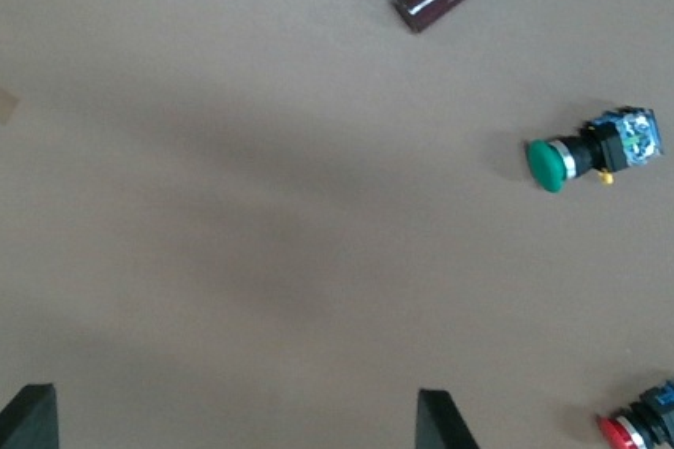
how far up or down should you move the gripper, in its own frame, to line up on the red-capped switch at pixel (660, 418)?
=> Down by 15 centimeters
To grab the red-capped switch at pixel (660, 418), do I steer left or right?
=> Right
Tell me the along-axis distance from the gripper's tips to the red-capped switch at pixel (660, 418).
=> 27 centimeters
